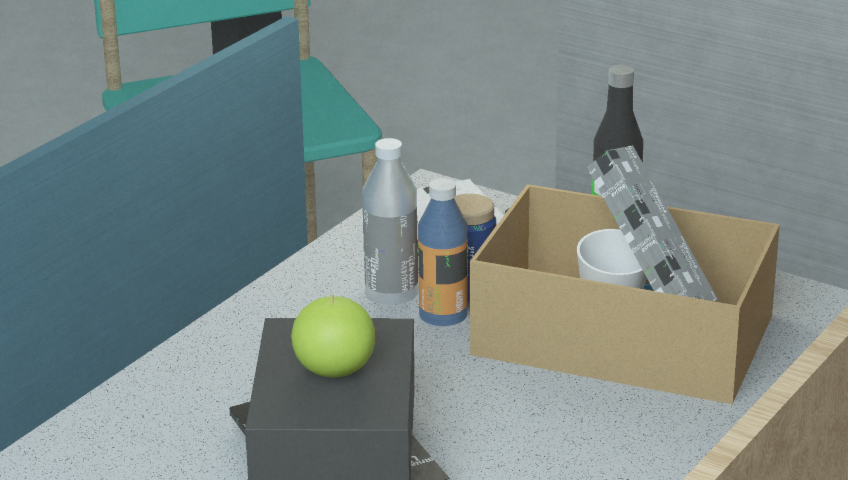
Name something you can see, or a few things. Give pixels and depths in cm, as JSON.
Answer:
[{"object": "box", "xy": [332, 411], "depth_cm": 196.5}]

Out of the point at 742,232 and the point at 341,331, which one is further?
the point at 742,232

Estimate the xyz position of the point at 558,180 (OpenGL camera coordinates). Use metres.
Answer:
(0.254, 0.112, -3.819)

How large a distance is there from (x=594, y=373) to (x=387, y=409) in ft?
1.108

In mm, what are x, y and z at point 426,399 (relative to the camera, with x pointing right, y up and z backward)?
(3, -173, -2190)

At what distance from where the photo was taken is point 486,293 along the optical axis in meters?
2.224

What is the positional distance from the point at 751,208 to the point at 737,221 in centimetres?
132.7

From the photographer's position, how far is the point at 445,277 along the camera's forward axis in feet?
7.533

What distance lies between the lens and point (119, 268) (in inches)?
99.63

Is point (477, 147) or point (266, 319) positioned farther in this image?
point (477, 147)

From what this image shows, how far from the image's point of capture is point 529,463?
6.826 ft

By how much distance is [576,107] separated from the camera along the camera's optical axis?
12.228ft

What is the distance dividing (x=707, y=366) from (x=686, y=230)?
216 mm

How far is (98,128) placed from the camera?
2.427 m

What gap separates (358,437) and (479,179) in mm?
2623

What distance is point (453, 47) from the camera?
521.0 centimetres

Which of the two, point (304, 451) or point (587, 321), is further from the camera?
point (587, 321)

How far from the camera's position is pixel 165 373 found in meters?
2.242
